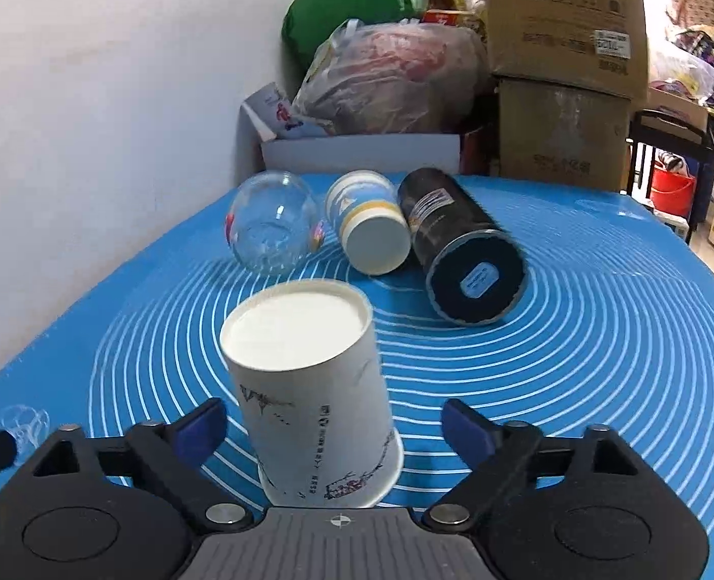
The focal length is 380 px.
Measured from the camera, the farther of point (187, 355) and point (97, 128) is point (97, 128).
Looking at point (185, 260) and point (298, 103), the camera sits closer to point (185, 260).
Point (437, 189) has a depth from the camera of 29 centimetres.
